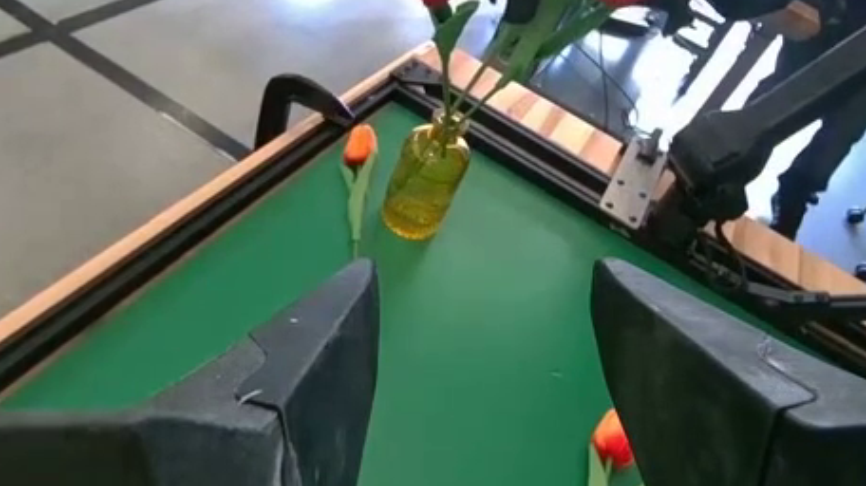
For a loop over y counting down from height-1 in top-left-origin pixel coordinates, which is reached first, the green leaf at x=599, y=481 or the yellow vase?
the green leaf
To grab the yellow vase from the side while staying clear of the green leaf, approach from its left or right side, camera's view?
left
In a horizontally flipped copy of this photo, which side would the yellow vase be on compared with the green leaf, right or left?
right
